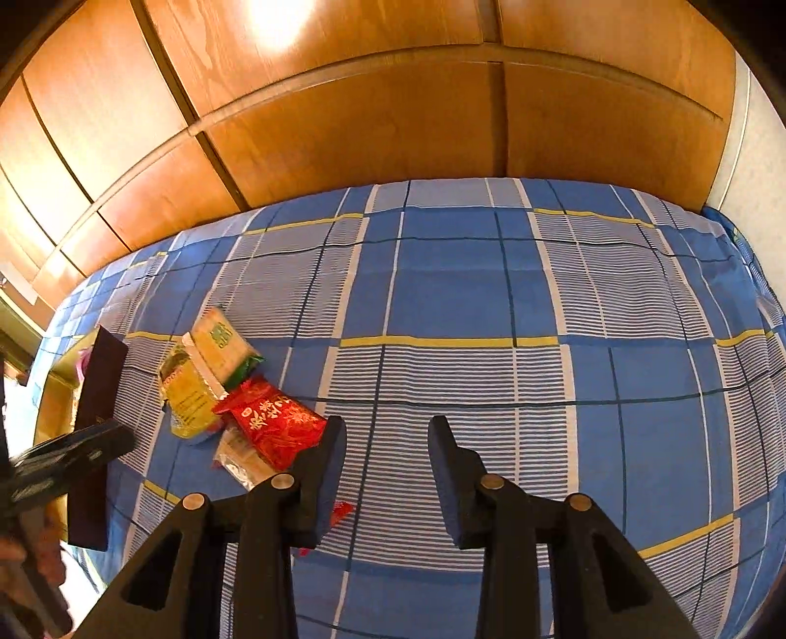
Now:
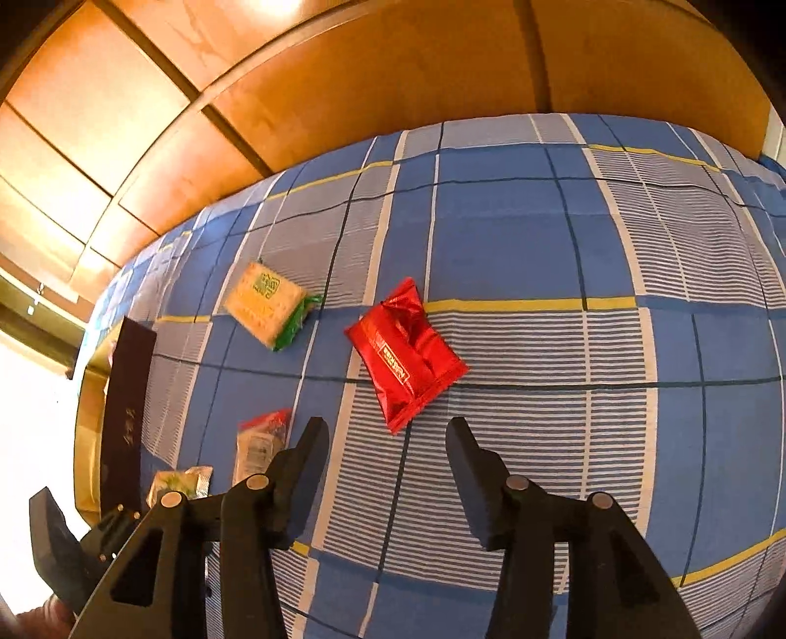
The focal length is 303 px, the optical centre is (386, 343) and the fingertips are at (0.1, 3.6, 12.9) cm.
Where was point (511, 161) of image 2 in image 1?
[464, 222]
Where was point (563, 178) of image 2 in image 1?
[507, 239]
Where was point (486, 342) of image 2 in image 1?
[434, 371]
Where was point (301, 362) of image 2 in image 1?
[277, 382]
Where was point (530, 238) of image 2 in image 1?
[473, 289]
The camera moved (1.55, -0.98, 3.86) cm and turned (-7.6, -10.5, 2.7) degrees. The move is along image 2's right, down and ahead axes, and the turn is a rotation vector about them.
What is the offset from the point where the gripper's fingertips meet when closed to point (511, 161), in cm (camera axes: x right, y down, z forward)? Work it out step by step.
Same point in image 1: (464, 222)
Lens distortion: too large to triangulate
Depth by eye ~ 19.5 cm
Right of the camera ~ 9.9 cm
Down from the camera ~ -14.5 cm
From the fingertips = (right, down, depth) - fingertips = (9.9, -14.5, 19.5) - (0.1, 3.6, 12.9) = (9.8, -18.1, 6.6) cm
Is that point where the fingertips would close? no
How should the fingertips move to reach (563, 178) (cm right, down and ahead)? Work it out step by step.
Same point in image 1: (507, 239)
Lens distortion: too large to triangulate
Depth by eye ~ 17.1 cm
Right of the camera ~ 13.1 cm
Down from the camera ~ -12.2 cm
From the fingertips = (right, down, depth) - fingertips = (13.1, -12.2, 17.1) - (0.1, 3.6, 12.9) = (13.0, -15.8, 4.2) cm
Is that point where the fingertips would close? no
